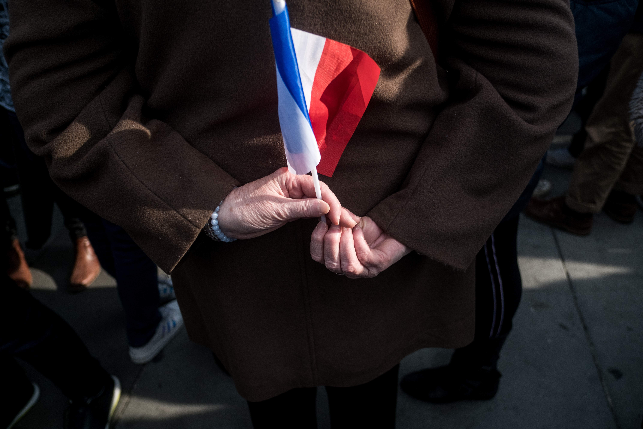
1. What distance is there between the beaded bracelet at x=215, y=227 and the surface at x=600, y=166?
142.8cm
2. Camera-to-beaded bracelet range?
64.0cm
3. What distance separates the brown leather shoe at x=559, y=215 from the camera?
171.5cm
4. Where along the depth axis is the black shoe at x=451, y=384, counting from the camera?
115.9cm
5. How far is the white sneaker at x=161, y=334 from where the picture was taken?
136.7cm
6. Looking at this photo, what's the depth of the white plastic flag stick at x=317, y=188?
59.7cm
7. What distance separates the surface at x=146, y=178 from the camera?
62.1cm
